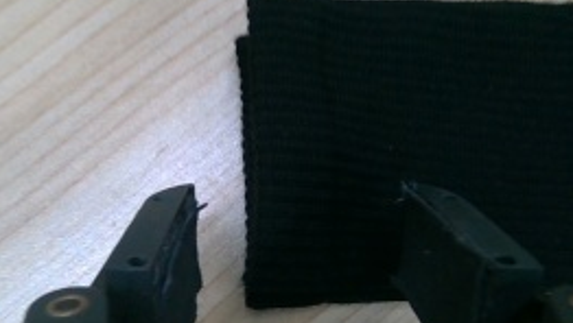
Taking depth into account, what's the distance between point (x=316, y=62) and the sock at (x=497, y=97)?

About 5.3 centimetres

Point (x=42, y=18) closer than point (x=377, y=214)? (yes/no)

No

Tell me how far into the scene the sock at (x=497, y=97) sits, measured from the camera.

About 13.8 centimetres

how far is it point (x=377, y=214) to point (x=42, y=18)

About 10.6 centimetres

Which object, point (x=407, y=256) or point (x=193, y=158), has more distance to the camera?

Point (x=193, y=158)

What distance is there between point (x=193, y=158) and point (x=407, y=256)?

About 6.2 centimetres

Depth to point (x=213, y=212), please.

About 12.4 centimetres

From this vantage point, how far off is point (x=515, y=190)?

About 13.2 centimetres

